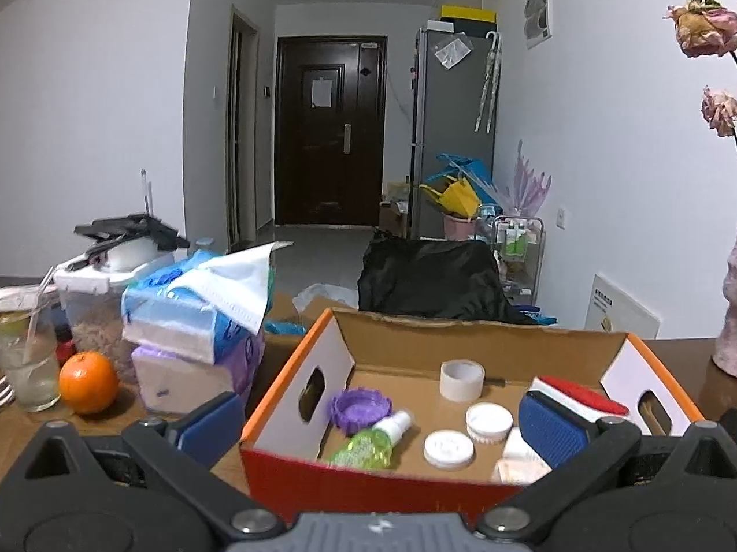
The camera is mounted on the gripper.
Q1. Suppose this picture is shown in an ordinary, unmirrored preview. Does the straw at 34,316 appear on the left or right side of the green spray bottle at 370,444?
A1. Left.

Q2. A point one quarter of the way from the purple lid at 359,409 toward the straw at 34,316 lies on which side of the purple lid at 359,409, right or left?
A2. Left.

